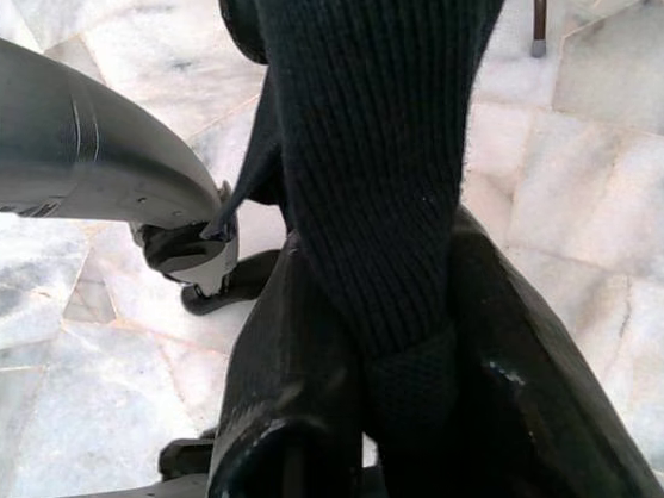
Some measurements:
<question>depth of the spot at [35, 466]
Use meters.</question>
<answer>about 0.753 meters</answer>
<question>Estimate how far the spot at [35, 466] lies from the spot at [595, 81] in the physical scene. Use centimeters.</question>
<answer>about 114.8 centimeters</answer>
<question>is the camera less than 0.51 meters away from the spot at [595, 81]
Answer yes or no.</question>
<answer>no</answer>
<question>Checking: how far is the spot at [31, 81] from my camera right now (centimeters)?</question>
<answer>about 24.5 centimeters</answer>
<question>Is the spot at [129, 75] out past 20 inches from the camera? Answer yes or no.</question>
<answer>yes</answer>
